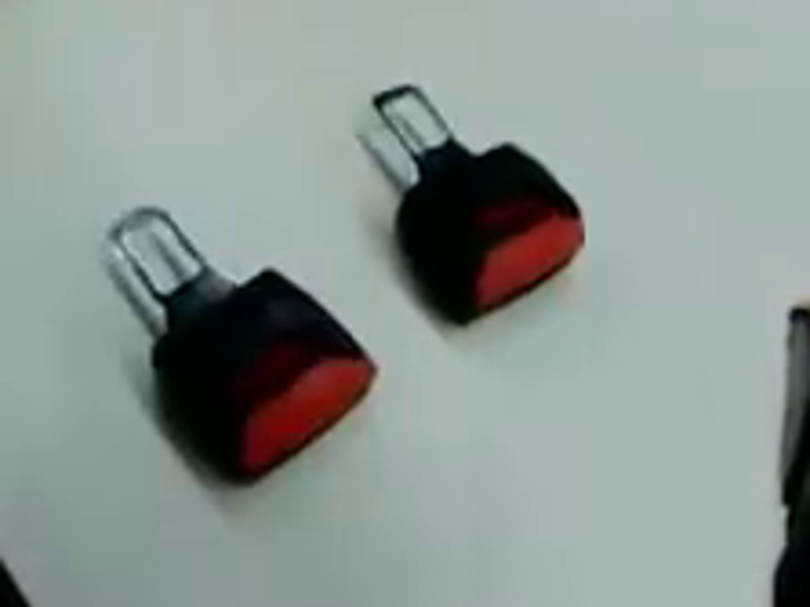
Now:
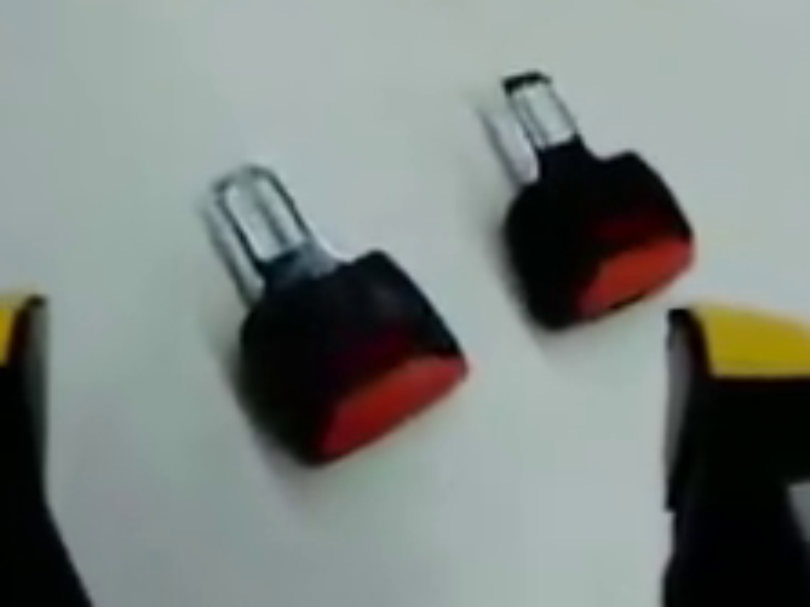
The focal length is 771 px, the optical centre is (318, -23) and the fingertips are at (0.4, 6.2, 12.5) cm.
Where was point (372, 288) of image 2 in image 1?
[267, 305]
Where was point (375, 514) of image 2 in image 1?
[313, 525]
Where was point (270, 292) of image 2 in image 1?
[174, 321]
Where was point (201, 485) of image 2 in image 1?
[141, 514]
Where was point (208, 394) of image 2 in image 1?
[134, 426]
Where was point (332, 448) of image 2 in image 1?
[257, 464]
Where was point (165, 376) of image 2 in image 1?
[90, 413]
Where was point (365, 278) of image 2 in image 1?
[259, 296]
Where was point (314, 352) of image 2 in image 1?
[224, 372]
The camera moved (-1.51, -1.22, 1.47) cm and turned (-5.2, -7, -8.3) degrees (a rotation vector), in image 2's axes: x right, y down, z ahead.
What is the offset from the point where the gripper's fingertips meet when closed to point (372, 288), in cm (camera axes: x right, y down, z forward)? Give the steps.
Match in image 1: (267, 305)
Lens distortion: noticeable, but triangulation still works here
With the camera's turn undone = (267, 305) rotated by (5.2, 7, 8.3) degrees = (321, 221)
Disparity in y = 221 - 288 = -67 px
Pixels from centre = 221 - (-23) = 244 px
Depth = (focal length * move down - pixels from centre * move ahead) / disparity = (771 * (-1.22) - 244 * 1.47) / (-67) = (-940.62 - 358.68) / (-67) = -1299.3 / (-67) = 19.4 cm
Right of the camera ≈ 1.4 cm
Down from the camera ≈ 8.3 cm
Offset = (right, down, depth) - fingertips = (1.4, 8.3, 19.4) - (0.4, 6.2, 12.5) = (1.0, 2.1, 6.9) cm
Between the fingers? no
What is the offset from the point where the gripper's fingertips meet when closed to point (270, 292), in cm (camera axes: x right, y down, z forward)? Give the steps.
Match in image 1: (174, 321)
Lens distortion: too large to triangulate
Depth by eye ≈ 19.7 cm
Right of the camera ≈ -1.3 cm
Down from the camera ≈ 8.6 cm
Offset = (right, down, depth) - fingertips = (-1.3, 8.6, 19.7) - (0.4, 6.2, 12.5) = (-1.7, 2.4, 7.2) cm
Between the fingers? no
